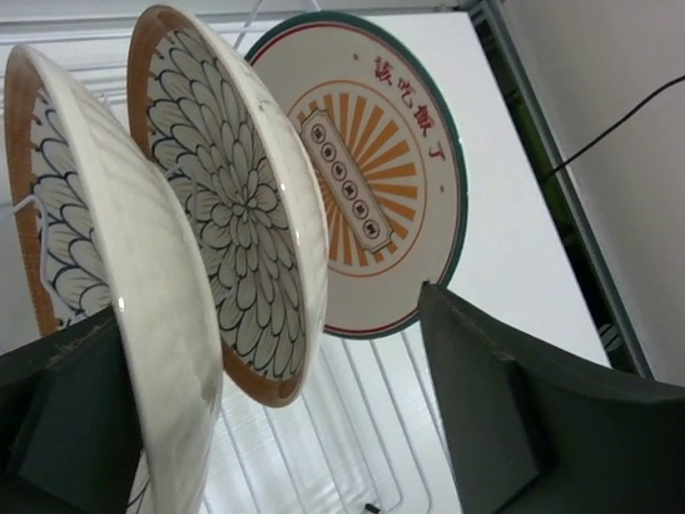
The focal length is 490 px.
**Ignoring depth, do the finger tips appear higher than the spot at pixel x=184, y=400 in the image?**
yes

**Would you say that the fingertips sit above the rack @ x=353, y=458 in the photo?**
yes

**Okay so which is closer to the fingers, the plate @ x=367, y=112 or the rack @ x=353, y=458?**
the plate

